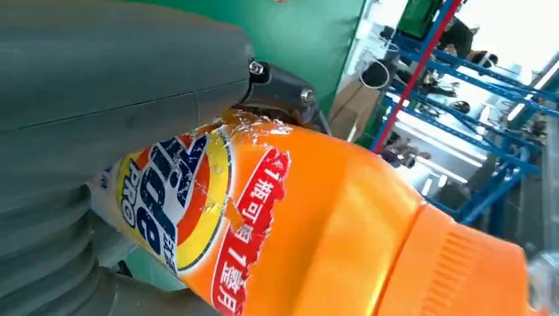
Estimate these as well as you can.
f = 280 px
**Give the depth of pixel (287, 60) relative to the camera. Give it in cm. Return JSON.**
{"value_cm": 59.7}

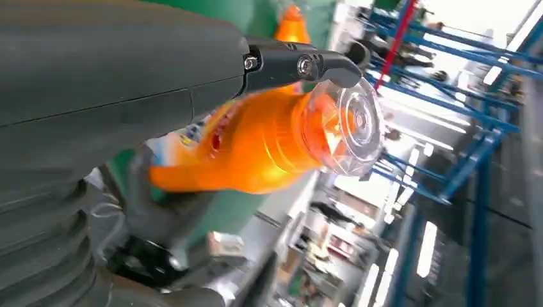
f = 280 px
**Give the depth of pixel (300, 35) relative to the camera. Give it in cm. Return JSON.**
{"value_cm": 54.7}

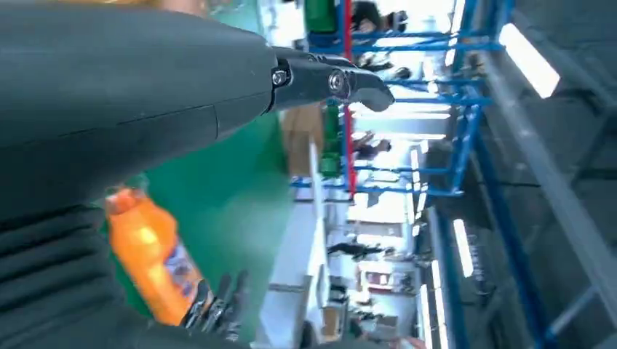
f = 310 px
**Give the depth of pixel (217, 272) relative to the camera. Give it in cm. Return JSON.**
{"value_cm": 69.7}

